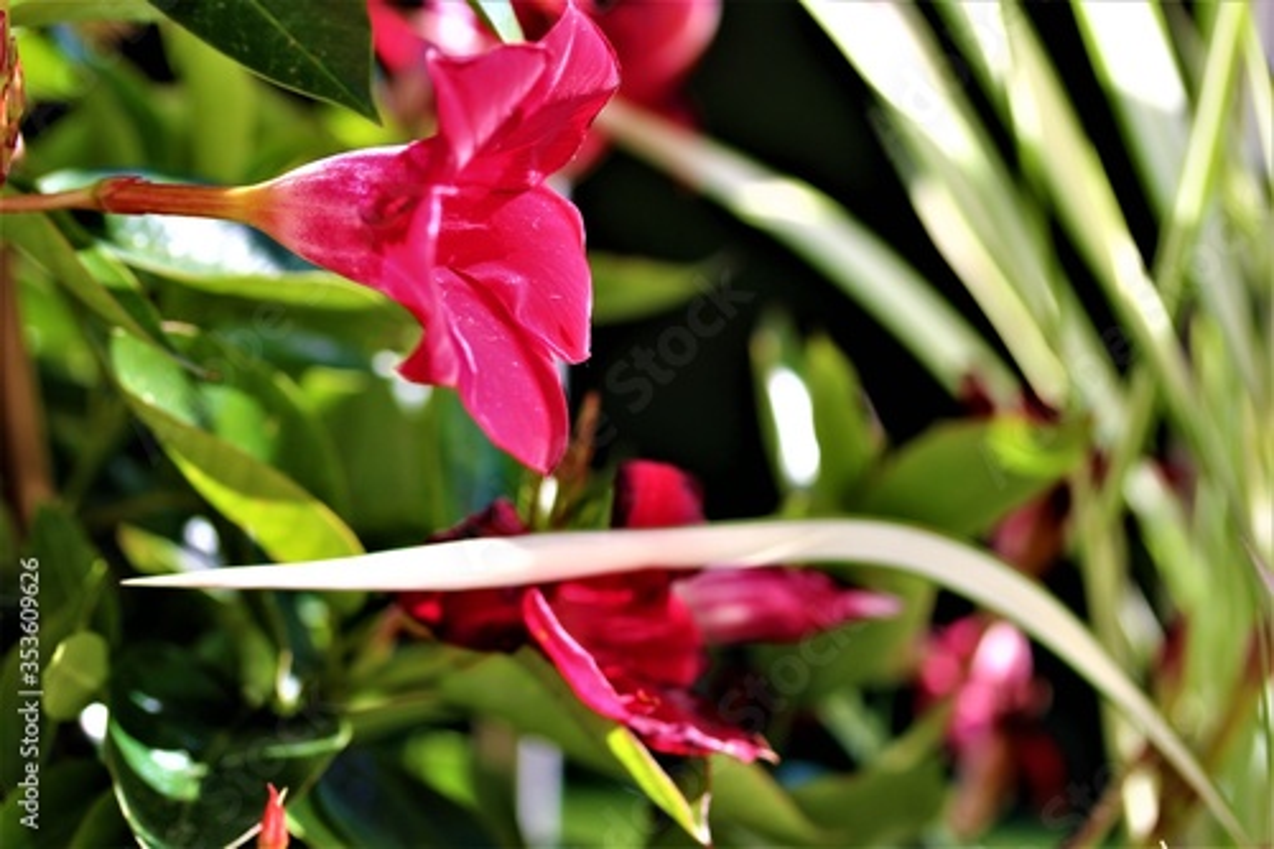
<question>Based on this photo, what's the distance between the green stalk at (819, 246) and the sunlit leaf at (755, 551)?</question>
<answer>around 140mm</answer>
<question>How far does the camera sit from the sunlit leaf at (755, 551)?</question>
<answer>around 339mm</answer>
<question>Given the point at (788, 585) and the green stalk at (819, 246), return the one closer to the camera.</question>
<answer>the point at (788, 585)</answer>
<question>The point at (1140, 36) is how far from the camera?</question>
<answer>around 393mm</answer>
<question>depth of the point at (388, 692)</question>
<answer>around 368mm</answer>
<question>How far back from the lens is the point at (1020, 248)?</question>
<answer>around 409mm</answer>
